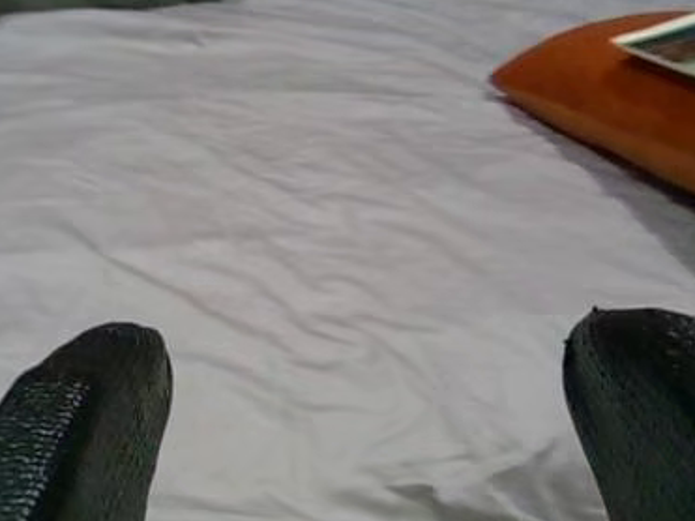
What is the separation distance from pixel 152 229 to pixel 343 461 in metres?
0.308

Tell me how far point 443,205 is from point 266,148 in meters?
0.210

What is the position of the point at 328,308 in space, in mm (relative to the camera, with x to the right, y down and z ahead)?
(-15, 36, 571)

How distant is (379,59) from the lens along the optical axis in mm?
975

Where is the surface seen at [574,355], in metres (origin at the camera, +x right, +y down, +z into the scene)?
(0.030, 0.013, 0.101)

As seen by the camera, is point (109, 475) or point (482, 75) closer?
point (109, 475)

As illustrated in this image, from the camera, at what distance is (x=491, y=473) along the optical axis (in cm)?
45.9

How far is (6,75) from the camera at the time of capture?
0.958 m

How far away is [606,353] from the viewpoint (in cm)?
9.1

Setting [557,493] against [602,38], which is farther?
[602,38]

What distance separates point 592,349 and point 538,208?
603mm

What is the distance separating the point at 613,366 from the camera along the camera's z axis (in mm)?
89

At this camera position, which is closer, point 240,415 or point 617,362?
point 617,362

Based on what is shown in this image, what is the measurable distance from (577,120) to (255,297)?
0.373m

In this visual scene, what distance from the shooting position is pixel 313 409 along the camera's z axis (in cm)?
48.6

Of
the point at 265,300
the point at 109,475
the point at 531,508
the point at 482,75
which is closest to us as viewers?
the point at 109,475

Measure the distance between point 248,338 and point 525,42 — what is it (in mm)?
644

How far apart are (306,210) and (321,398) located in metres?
0.239

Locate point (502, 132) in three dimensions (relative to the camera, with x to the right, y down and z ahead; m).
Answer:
(0.162, -0.134, 0.808)

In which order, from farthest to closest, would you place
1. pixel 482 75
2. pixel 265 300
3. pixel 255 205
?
pixel 482 75 → pixel 255 205 → pixel 265 300

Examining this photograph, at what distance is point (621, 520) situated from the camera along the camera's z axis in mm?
87

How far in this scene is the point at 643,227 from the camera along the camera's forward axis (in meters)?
0.642

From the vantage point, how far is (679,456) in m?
0.073
